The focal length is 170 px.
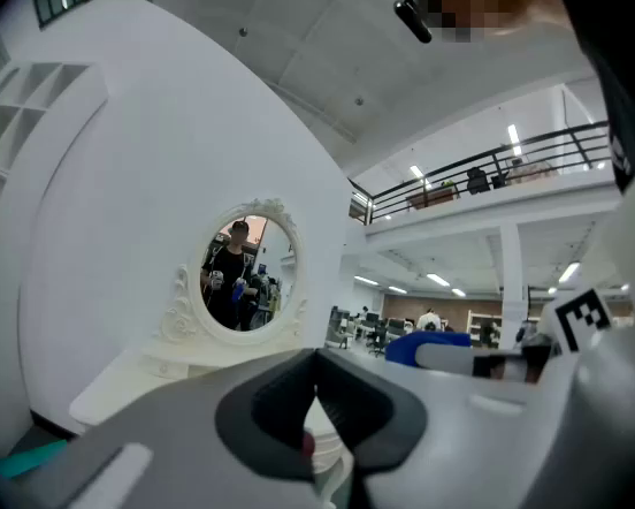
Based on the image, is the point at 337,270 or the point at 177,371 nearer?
the point at 177,371

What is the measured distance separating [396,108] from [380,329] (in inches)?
238.78

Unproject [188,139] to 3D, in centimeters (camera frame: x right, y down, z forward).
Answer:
(-62.2, -56.9, 64.0)

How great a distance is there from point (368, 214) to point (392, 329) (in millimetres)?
3658

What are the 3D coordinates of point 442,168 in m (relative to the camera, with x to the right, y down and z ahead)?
(2.311, -1.602, 2.675)

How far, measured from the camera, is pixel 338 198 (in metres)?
1.153

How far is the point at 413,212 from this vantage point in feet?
8.815

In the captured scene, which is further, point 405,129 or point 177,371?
point 405,129

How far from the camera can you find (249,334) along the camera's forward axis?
70.9 centimetres

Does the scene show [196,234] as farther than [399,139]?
No

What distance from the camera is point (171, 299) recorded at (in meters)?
0.558

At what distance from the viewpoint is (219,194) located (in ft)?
2.334

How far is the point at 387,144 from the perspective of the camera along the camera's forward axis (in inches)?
144.24

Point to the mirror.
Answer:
(247,270)

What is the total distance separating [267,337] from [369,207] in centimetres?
366.1

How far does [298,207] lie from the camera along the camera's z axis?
37.52 inches

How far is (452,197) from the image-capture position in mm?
2499

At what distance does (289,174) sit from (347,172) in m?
4.247
